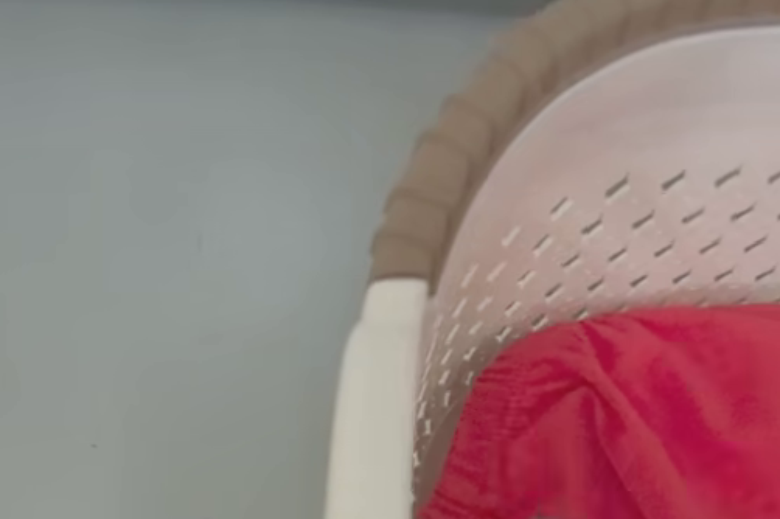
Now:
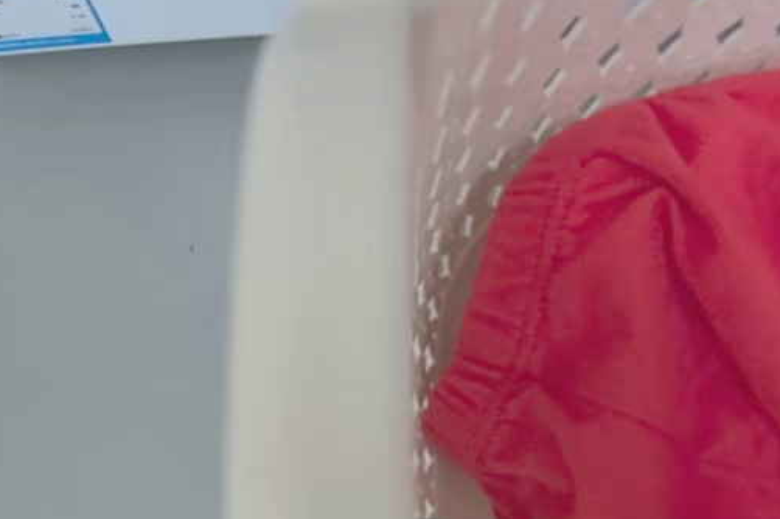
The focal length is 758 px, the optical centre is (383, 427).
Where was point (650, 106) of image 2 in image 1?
[582, 327]
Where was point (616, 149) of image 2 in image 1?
[556, 358]
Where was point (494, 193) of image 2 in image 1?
[468, 376]
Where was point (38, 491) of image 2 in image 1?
out of view
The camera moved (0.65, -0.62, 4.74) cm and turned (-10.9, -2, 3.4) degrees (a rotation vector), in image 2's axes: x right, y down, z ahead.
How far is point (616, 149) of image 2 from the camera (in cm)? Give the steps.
In image 1: (556, 358)
Lens distortion: small
Without the rotation = (556, 358) rotated by (10.9, 2, -3.4) degrees = (582, 195)
Shift in y = 195 - 149 = 46 px
Pixels from centre = 195 - 427 = -232 px
Depth = (focal length · move down - pixels from centre · move ahead) / shift = (758 · (-0.62) - (-232) · 4.74) / 46 = (-469.96 - (-1099.68)) / 46 = 629.72 / 46 = 13.7 cm
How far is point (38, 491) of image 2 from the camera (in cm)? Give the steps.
In image 1: out of view, so can't triangulate
Depth ≈ 17.8 cm
